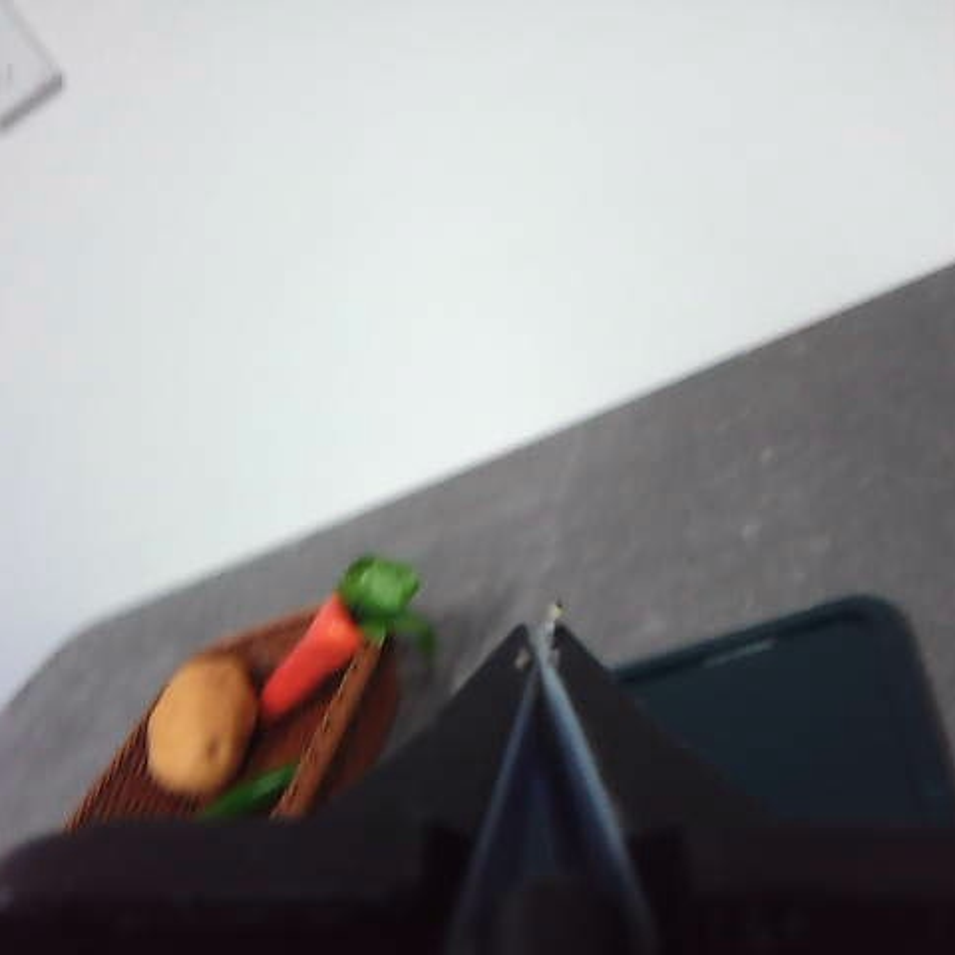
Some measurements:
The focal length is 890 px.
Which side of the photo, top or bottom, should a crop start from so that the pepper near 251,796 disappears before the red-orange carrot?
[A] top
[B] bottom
[B] bottom
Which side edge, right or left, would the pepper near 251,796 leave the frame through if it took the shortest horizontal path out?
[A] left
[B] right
[A] left
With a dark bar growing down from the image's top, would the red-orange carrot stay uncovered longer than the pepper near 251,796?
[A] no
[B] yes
[A] no
